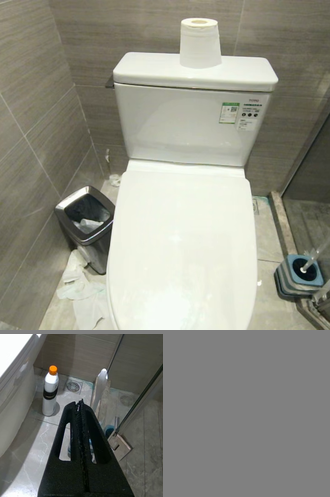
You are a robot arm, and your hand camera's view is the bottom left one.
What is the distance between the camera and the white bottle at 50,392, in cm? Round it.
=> The white bottle at 50,392 has a depth from the camera of 74 cm.
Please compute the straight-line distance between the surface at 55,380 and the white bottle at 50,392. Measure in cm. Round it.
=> Straight-line distance, the surface at 55,380 to the white bottle at 50,392: 6 cm.
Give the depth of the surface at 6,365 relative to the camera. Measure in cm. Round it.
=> In this image, the depth of the surface at 6,365 is roughly 43 cm.
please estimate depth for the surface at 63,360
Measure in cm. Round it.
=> The surface at 63,360 is at a depth of 101 cm.
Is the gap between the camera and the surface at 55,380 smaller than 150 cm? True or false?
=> true
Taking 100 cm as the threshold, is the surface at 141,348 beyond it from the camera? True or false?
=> false
